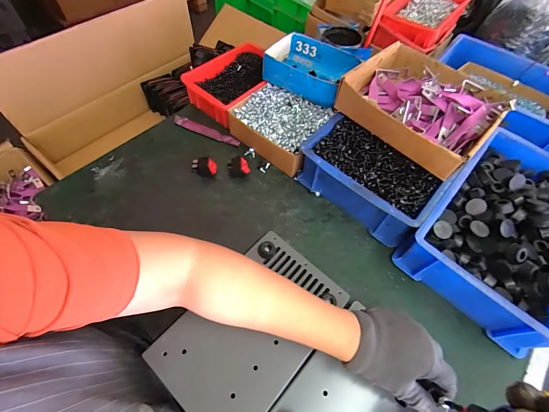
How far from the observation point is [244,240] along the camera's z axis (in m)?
0.433

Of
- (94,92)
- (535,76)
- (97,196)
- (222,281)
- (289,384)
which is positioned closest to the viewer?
(222,281)

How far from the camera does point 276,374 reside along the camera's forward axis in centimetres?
33.2

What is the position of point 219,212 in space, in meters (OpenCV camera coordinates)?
(-0.089, 0.011, 0.459)

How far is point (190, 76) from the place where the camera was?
1.824 ft

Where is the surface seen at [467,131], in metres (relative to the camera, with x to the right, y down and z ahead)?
(0.290, -0.111, 0.424)

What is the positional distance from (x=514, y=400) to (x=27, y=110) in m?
0.952

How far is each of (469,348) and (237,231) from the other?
359mm

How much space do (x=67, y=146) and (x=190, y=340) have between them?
0.683 metres

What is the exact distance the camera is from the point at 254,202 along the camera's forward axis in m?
0.476

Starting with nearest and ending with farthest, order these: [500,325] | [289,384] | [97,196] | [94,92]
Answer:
1. [289,384]
2. [500,325]
3. [97,196]
4. [94,92]

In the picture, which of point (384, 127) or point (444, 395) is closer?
point (444, 395)

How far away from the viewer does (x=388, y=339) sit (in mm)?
302

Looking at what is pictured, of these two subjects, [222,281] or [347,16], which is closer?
[222,281]

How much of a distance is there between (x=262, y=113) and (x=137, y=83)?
0.501m

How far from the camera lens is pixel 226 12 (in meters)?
0.889

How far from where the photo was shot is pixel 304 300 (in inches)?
12.08

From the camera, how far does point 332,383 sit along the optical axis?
33.2cm

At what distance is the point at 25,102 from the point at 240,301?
2.359 ft

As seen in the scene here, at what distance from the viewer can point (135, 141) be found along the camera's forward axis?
0.523 metres

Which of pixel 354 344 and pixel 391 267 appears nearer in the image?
pixel 354 344

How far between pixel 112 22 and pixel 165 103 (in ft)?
0.685

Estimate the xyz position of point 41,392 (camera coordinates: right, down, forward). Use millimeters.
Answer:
(-162, 130, 196)
